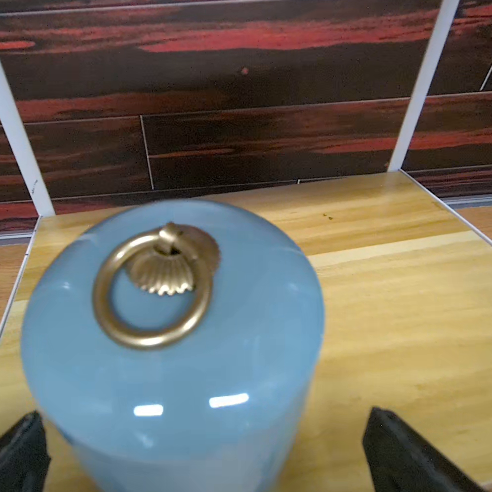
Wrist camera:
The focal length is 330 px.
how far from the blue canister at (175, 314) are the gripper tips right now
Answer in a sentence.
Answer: From the end effector fingertips to the blue canister at (175, 314) it is 4.8cm.
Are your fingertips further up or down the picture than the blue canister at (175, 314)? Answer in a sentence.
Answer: The fingertips are further down in the picture.
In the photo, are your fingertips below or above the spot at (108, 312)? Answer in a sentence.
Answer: The fingertips appear below the spot at (108, 312) in the photo.
